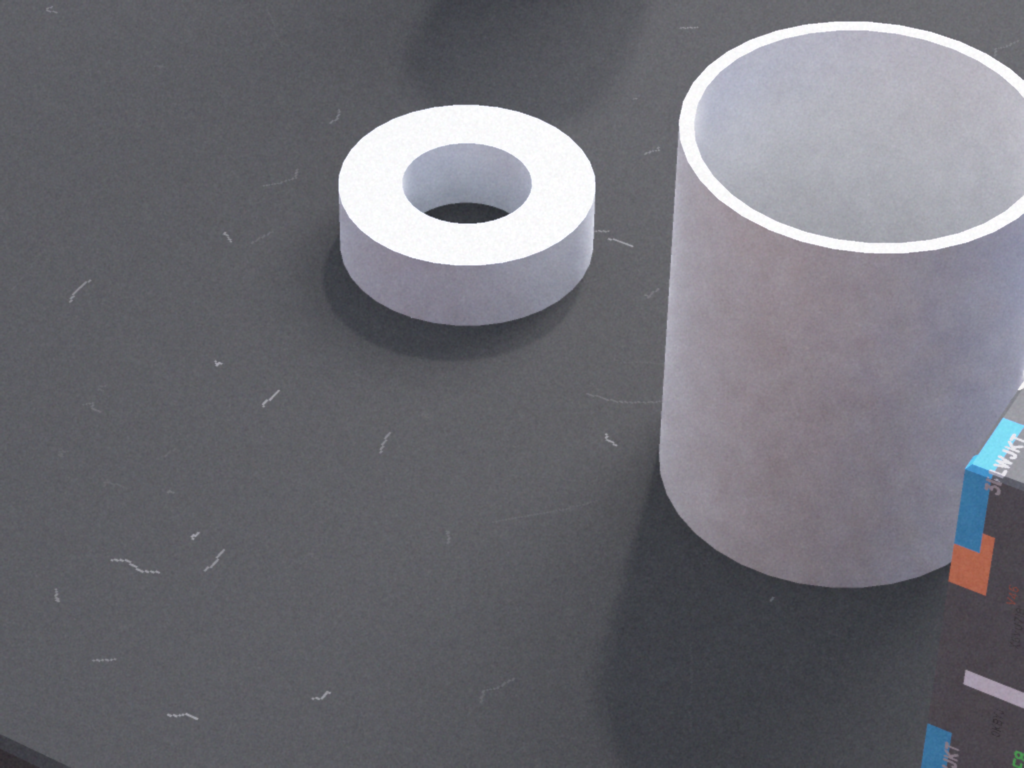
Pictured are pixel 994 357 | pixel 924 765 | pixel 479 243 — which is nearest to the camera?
pixel 924 765

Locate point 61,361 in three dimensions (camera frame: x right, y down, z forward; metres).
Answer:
(-0.107, -0.005, 0.776)

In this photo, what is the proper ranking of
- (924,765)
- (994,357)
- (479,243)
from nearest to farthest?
(924,765), (994,357), (479,243)

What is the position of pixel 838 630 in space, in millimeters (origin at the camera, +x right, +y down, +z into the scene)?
(71, 54, 714)

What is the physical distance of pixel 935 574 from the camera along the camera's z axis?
0.727 metres

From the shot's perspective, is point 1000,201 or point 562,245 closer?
point 1000,201

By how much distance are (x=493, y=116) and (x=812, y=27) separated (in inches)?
4.89

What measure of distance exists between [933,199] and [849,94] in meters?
0.033

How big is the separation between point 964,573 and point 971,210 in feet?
0.735

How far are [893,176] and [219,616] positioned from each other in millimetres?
182

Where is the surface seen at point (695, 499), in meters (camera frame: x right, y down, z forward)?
(0.041, 0.026, 0.729)

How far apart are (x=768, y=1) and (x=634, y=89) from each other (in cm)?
5.5

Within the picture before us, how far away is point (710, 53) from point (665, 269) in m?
0.091

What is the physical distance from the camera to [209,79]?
0.860 m

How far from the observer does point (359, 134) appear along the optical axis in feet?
2.765

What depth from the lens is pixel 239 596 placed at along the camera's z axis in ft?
2.358

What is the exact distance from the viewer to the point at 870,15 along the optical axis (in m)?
0.885

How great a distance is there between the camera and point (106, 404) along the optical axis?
30.11 inches

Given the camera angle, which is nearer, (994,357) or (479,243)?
(994,357)

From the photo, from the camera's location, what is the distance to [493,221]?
0.787 meters

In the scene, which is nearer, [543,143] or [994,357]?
[994,357]

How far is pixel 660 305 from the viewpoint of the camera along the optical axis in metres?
0.794

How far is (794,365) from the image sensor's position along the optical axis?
26.91 inches
